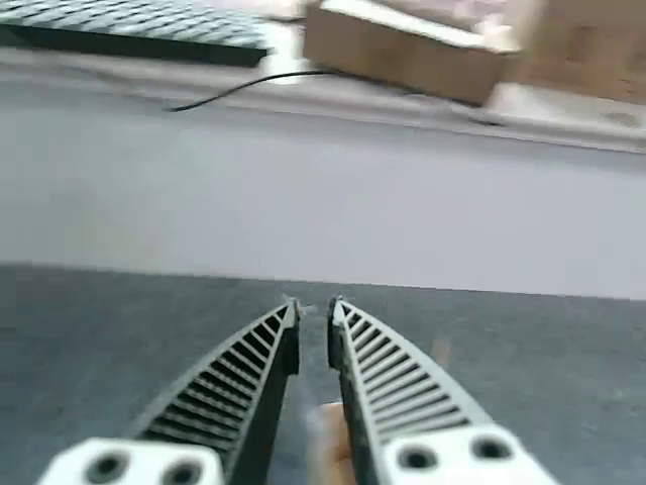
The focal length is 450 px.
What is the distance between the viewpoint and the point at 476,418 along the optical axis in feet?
0.271

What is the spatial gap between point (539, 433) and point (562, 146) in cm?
30.1

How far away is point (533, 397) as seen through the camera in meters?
0.502

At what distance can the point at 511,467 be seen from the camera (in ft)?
0.234

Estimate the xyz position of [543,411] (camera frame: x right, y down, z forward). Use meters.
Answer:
(0.236, 0.180, 0.489)

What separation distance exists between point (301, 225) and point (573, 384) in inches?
14.22

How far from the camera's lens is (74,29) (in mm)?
352

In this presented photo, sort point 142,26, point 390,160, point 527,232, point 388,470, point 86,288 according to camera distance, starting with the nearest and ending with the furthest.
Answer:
point 388,470
point 142,26
point 390,160
point 86,288
point 527,232

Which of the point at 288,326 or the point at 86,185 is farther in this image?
the point at 86,185

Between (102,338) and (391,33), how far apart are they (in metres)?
0.407

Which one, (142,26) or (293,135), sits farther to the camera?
(293,135)

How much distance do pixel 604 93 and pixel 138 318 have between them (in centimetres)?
58.1

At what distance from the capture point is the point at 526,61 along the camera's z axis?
50.1 centimetres

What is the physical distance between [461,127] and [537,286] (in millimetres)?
288

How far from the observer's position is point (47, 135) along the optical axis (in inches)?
16.82

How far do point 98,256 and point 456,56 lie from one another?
1.431 feet

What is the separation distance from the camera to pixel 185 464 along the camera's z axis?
0.072 meters

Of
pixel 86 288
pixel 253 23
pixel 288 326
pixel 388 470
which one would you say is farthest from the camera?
pixel 86 288

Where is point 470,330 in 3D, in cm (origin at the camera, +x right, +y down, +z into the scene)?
(18.3, 10.8, 56.2)

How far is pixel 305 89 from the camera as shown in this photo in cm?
40.2

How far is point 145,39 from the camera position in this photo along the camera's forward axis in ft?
1.210

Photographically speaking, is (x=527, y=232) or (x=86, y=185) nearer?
(x=86, y=185)

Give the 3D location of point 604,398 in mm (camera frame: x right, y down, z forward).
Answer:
(318, 176, 515)
